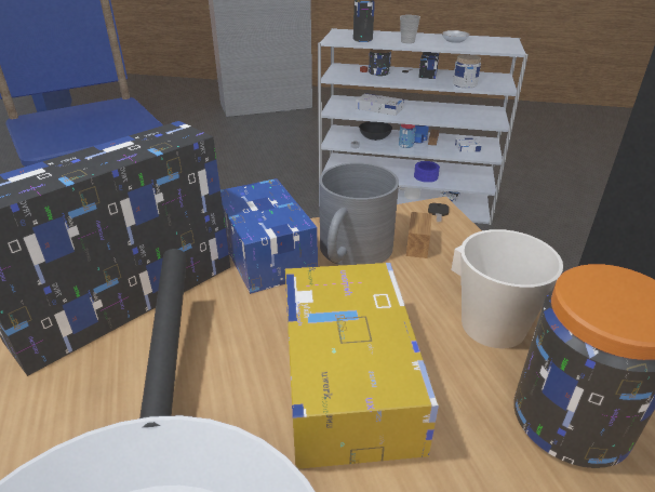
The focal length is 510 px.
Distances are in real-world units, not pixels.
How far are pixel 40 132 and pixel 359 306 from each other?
5.297 feet

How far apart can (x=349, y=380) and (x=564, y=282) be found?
0.165 metres

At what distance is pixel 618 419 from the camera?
337 mm

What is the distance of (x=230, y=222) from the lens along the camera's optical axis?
1.776ft

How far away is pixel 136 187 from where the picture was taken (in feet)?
1.479

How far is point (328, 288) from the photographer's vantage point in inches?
17.79

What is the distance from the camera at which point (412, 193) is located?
220.3cm

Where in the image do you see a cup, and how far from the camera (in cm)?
[499, 302], 43.4 cm

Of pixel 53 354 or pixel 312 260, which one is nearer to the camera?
pixel 53 354

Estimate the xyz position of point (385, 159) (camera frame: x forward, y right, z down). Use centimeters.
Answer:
(225.0, 25.5, -38.1)

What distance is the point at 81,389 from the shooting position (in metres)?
0.436

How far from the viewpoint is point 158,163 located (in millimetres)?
457

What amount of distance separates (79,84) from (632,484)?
6.507ft

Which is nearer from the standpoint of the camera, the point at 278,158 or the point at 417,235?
the point at 417,235

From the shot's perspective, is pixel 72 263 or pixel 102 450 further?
pixel 72 263

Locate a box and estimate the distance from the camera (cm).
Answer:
(267,234), 51.8 cm

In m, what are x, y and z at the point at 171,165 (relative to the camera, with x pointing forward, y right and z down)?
(0.467, -0.142, -0.073)

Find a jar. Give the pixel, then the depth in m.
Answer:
(598, 363), 0.319 m

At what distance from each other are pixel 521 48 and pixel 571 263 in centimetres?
78.5

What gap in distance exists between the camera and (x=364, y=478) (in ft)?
1.212

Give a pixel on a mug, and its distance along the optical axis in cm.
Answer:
(358, 215), 53.8 cm
